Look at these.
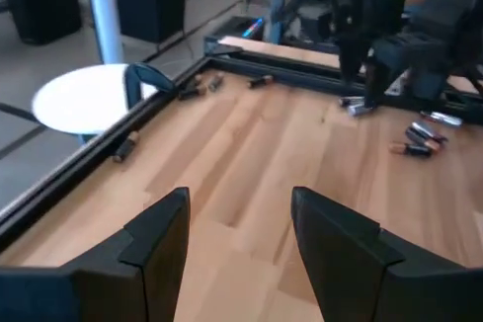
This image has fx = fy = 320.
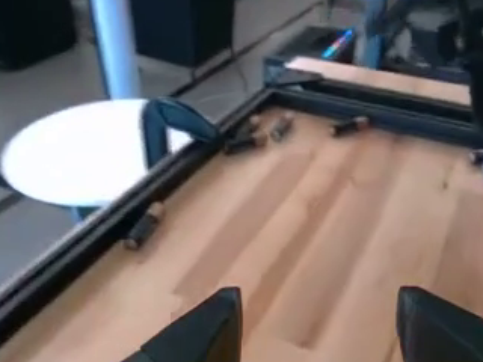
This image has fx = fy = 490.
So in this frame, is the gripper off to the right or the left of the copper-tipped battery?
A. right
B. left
A. right
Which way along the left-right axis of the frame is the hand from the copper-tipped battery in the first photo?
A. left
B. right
B. right
